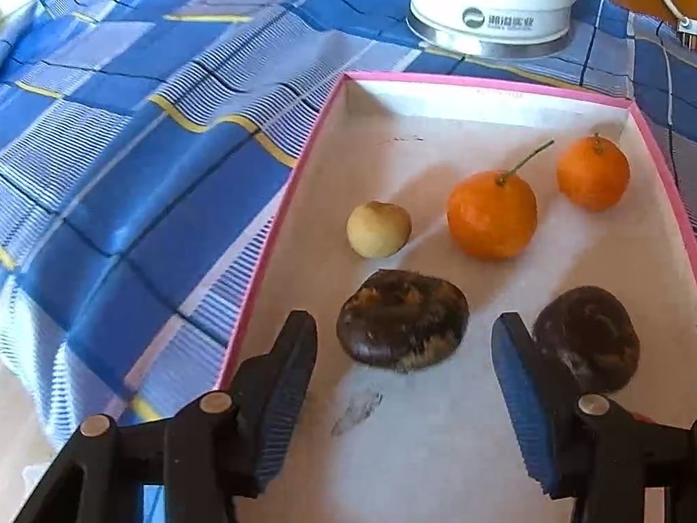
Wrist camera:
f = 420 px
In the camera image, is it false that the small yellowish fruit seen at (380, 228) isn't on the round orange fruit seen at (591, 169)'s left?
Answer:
yes
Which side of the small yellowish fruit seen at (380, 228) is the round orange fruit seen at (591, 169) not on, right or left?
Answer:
left
